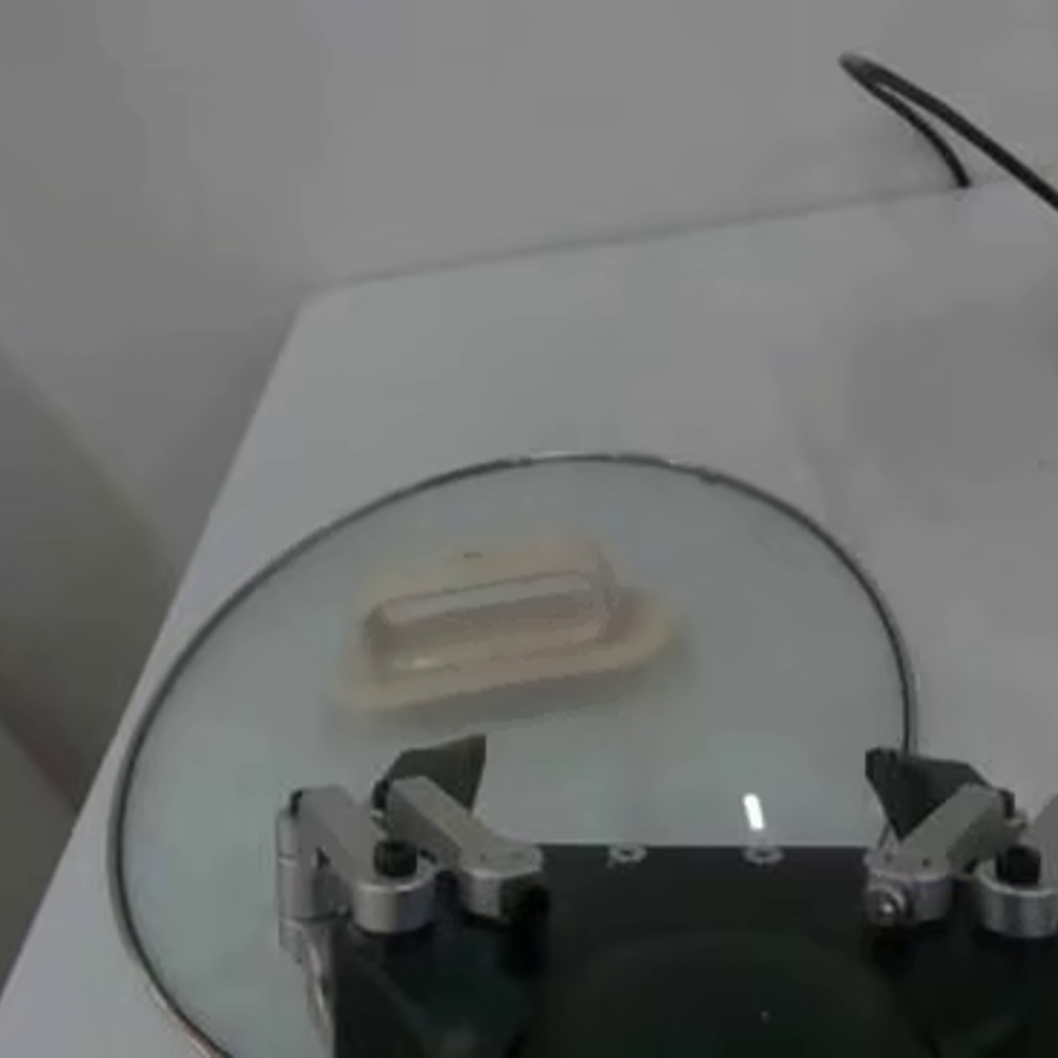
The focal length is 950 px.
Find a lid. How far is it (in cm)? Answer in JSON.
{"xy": [596, 608], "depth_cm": 30.8}
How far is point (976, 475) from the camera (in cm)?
39.3
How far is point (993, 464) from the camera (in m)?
0.40
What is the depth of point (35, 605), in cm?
73.8
